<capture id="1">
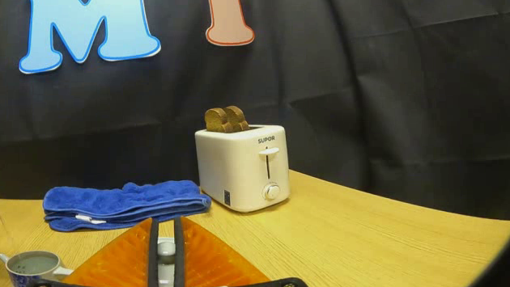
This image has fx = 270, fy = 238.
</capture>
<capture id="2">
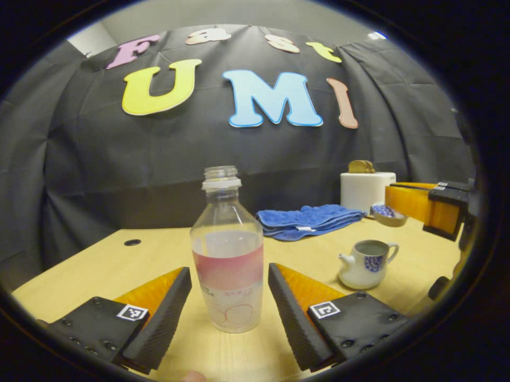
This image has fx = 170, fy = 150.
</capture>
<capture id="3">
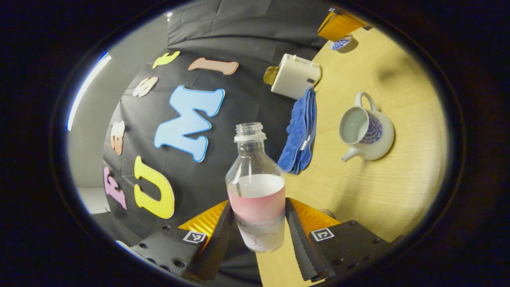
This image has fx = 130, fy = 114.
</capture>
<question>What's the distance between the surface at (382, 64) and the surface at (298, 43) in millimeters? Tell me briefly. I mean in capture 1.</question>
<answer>roughly 274 millimeters</answer>
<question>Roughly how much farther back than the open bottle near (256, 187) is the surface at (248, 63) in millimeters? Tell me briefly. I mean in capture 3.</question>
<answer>Looks like 493 millimeters.</answer>
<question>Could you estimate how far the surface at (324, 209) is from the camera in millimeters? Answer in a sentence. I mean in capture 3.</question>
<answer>I'd say 242 millimeters.</answer>
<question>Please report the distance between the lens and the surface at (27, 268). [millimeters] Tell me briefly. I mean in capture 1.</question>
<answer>Somewhere near 152 millimeters.</answer>
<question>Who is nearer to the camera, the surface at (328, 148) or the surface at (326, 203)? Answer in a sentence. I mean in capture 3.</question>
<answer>It looks like the surface at (326, 203) is nearer.</answer>
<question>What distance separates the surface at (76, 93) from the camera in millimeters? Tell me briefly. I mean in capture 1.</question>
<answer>About 501 millimeters.</answer>
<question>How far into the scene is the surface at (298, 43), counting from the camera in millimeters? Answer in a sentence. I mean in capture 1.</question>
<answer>It's about 727 millimeters away.</answer>
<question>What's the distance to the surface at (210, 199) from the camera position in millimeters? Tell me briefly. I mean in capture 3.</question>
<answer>Roughly 493 millimeters from the viewpoint.</answer>
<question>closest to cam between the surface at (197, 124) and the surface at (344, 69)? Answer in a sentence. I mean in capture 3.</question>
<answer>The surface at (344, 69) is in front.</answer>
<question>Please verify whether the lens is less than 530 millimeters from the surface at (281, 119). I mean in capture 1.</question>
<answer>no</answer>
